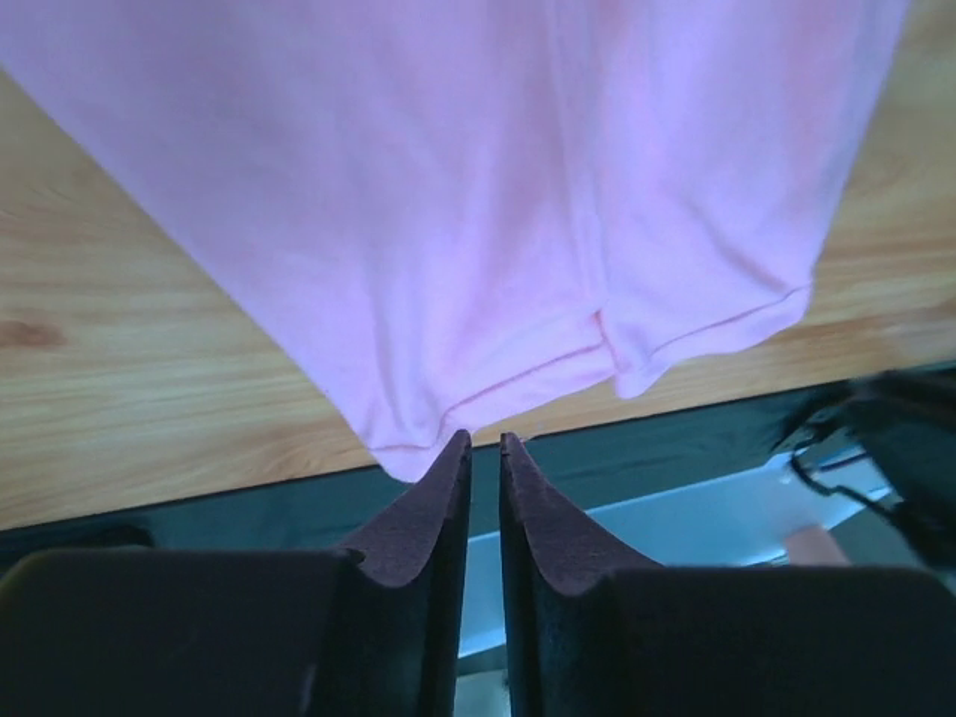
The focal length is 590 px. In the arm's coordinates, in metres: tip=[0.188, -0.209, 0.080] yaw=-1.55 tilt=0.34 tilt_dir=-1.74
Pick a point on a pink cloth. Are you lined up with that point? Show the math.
Pink cloth: pixel (483, 208)
Where the gripper would land: (416, 264)
Offset right in the image ~ 0.022 m
Offset up in the image ~ 0.017 m
Image right, in the arm's axes = (cos(yaw), sin(yaw)) = (cos(-1.55), sin(-1.55)) = (0.021, -1.000)
Image up, in the arm's axes = (-sin(yaw), cos(yaw)) = (1.000, 0.021)
Move = offset right * image right + offset up * image up = 0.022 * (0.021, -1.000) + 0.017 * (1.000, 0.021) = (0.017, -0.022) m
Target = tip + move = (0.188, -0.209) + (0.017, -0.022) = (0.205, -0.231) m
Distance to move = sqrt(0.017**2 + (-0.022)**2) = 0.028 m
Lined up (within 0.02 m)? 0.028 >= 0.02, so no
